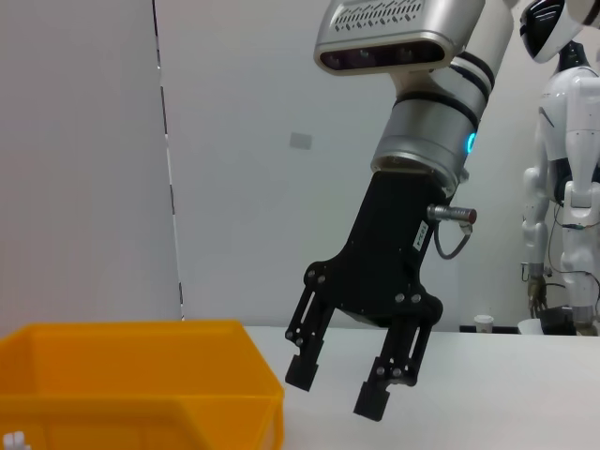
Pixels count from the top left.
what's the real distance the surface at (35, 370) to the surface at (547, 118)
A rough figure will do. Write numbers in words.

one hundred eighty-four centimetres

what's the real distance the surface at (142, 231) to the surface at (29, 266)
A rough figure will do. Write numbers in words.

twenty-one centimetres

what's the real distance the surface at (410, 289) to the surface at (246, 80)
A rough figure will do. Write numbers in words.

fifty-one centimetres

Which is nearest the camera out of the surface at (547, 118) and the surface at (29, 266)?

the surface at (29, 266)

